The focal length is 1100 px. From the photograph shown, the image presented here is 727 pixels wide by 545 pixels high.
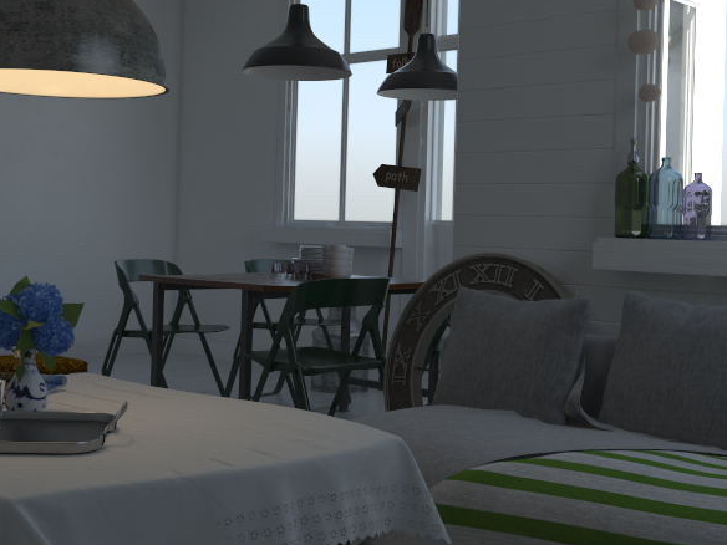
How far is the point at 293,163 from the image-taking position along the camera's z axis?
9.54 metres

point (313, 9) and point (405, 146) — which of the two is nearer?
point (405, 146)

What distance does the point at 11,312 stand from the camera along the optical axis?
2.78 m

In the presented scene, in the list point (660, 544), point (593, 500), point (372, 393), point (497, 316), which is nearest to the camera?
point (660, 544)

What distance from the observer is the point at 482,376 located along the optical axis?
4.34 m

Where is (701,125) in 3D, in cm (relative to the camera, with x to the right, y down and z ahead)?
(138, -60, 451)

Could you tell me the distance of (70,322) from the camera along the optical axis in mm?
2841

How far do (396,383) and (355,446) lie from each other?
2.68 meters

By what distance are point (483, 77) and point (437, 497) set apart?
7.68 feet

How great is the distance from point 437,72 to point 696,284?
3.04m

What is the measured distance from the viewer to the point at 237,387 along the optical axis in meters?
8.36

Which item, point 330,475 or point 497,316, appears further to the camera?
point 497,316

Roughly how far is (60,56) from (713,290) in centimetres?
285

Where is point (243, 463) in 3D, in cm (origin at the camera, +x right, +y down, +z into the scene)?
(-27, 42, 245)

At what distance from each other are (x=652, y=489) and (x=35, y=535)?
6.08 ft

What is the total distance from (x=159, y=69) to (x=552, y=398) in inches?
81.0

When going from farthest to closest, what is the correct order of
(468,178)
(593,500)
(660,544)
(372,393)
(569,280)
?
(372,393), (468,178), (569,280), (593,500), (660,544)

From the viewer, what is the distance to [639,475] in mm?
3309

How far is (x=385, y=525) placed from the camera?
280 cm

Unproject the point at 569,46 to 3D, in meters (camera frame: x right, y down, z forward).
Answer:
(0.91, -1.00, 4.85)

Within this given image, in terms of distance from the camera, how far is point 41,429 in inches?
106

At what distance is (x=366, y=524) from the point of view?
2693 millimetres

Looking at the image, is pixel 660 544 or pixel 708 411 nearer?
pixel 660 544
